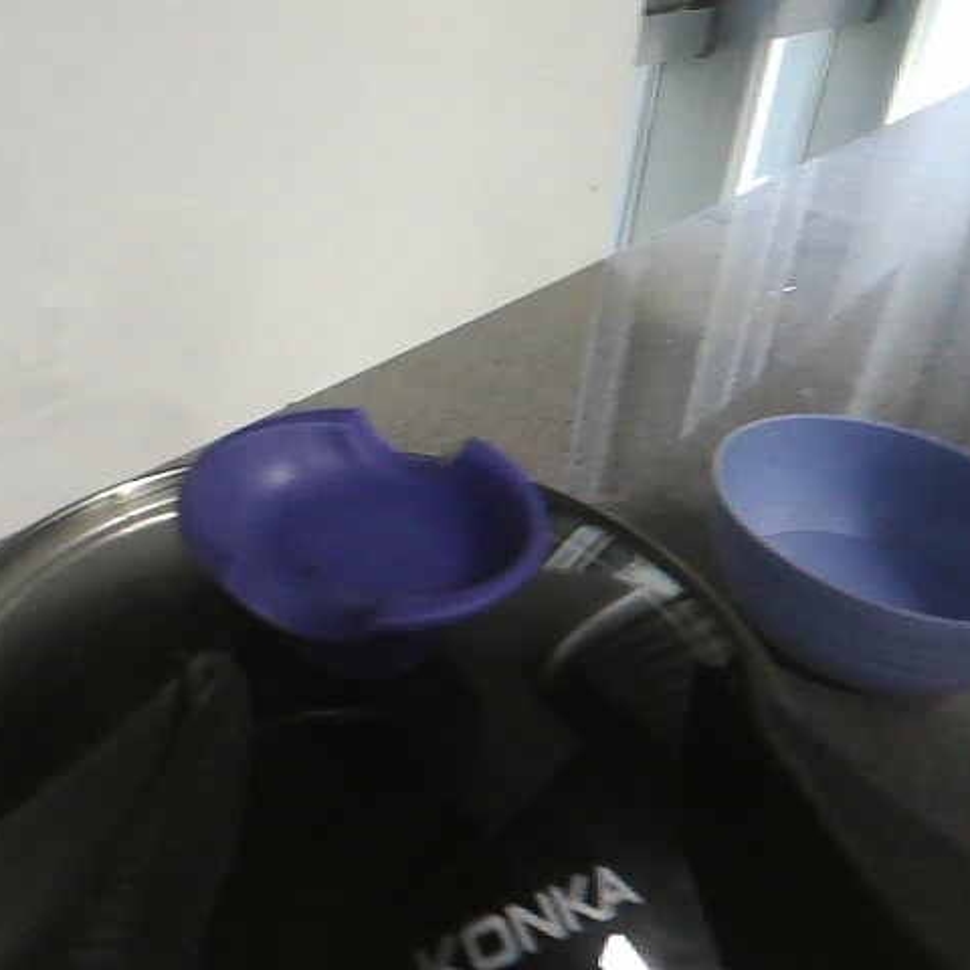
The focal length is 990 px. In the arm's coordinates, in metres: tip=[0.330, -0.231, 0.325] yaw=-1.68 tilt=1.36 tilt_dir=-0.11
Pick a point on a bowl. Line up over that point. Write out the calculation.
Bowl: at (892, 560)
Where the gripper would land: (448, 950)
Offset right in the image ≈ 0.209 m
Offset up in the image ≈ 0.284 m
Image right, in the arm's axes = (cos(yaw), sin(yaw)) = (cos(-1.68), sin(-1.68)) = (-0.109, -0.994)
Image up, in the arm's axes = (-sin(yaw), cos(yaw)) = (0.994, -0.109)
Move = offset right × image right + offset up × image up = 0.209 × (-0.109, -0.994) + 0.284 × (0.994, -0.109) = (0.260, -0.239) m
Target = tip + move = (0.330, -0.231) + (0.260, -0.239) = (0.590, -0.470) m
Distance to move = √(0.260² + (-0.239)²) = 0.353 m
Lined up before the move (within 0.02 m)? 0.353 ≥ 0.02, so no
